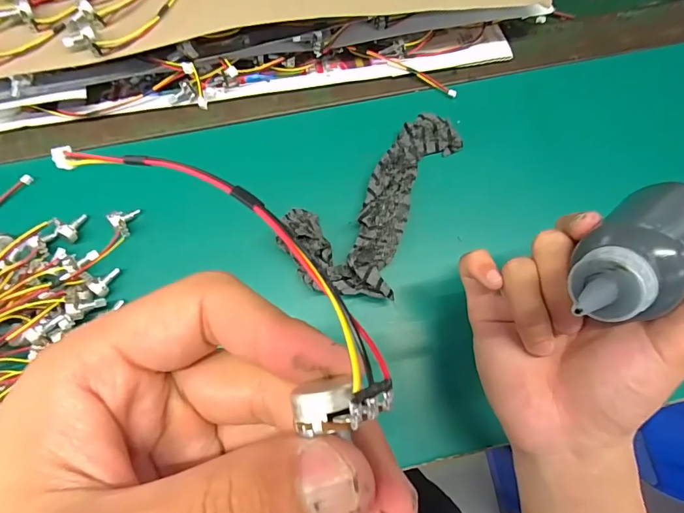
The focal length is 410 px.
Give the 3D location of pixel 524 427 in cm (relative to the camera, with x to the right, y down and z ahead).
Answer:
(9.5, 9.0, 21.6)

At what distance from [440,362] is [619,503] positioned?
0.157 metres

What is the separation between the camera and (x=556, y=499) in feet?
0.733

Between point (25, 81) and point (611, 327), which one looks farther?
point (25, 81)

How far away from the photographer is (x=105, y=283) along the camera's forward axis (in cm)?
31.9

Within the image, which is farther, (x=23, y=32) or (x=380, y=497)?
(x=23, y=32)

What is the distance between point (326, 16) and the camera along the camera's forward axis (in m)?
0.327

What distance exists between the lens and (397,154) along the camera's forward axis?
1.127 ft

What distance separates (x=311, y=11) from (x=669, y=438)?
108.9cm

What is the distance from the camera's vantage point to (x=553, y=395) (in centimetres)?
21.0

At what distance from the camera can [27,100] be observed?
0.329 metres

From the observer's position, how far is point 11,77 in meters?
0.314

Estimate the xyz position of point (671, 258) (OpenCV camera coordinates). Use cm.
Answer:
(13.5, 0.1, 16.9)

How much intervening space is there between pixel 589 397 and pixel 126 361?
20.2cm

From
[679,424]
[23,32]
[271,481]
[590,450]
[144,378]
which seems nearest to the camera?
[271,481]

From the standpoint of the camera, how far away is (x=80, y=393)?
96 millimetres

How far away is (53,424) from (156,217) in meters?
0.282

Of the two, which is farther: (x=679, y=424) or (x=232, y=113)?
(x=679, y=424)

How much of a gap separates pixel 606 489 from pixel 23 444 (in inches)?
10.05

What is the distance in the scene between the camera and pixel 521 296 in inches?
8.46

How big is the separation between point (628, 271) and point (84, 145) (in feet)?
1.319

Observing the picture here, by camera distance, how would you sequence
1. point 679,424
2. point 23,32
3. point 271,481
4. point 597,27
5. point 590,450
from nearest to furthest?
1. point 271,481
2. point 590,450
3. point 23,32
4. point 597,27
5. point 679,424

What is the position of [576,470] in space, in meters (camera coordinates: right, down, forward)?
(0.121, 0.110, 0.212)
